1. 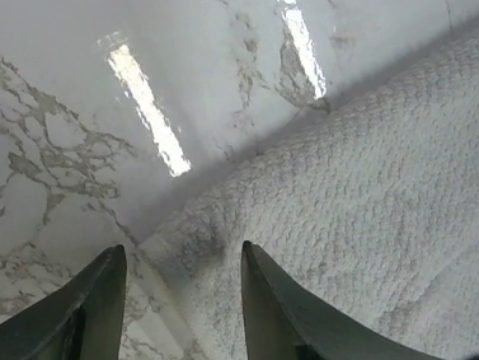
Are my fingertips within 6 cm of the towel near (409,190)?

No

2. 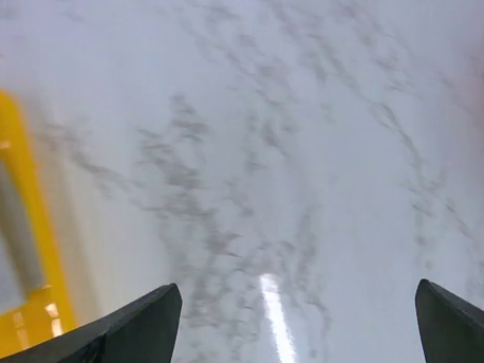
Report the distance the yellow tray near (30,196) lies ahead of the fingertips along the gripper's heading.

Still 13.4 cm.

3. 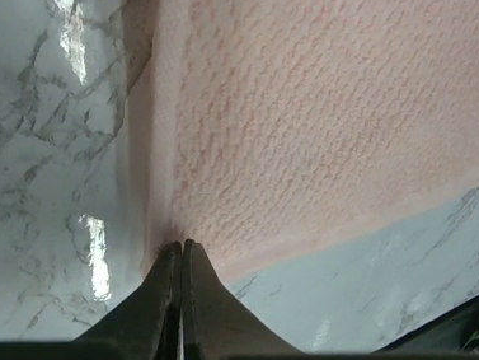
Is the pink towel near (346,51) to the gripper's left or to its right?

Right, I think.

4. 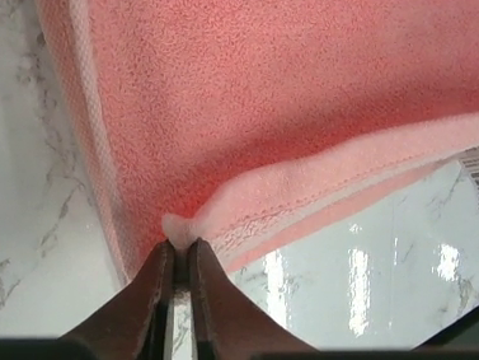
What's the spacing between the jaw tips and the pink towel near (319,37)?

The gap is 10.1 cm.

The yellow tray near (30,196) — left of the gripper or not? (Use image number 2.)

Yes

